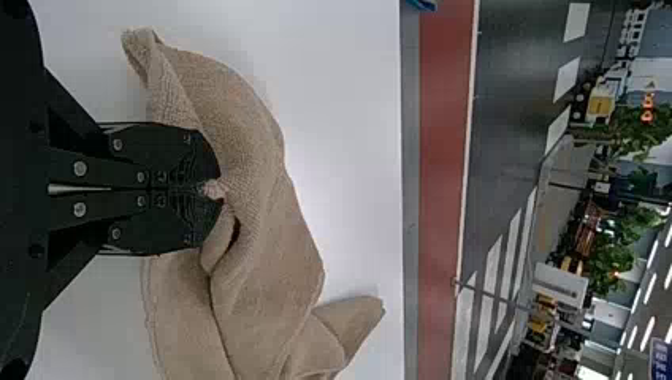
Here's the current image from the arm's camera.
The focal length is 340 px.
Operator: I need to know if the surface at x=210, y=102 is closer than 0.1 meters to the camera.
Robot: Nope
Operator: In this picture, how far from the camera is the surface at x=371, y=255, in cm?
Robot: 55.8 centimeters
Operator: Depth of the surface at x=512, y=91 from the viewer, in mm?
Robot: 3733 millimeters
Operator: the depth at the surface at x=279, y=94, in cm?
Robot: 35.3 centimeters
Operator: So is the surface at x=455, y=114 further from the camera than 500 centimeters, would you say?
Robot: Nope
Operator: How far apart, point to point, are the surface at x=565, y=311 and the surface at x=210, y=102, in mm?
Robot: 9248 millimeters
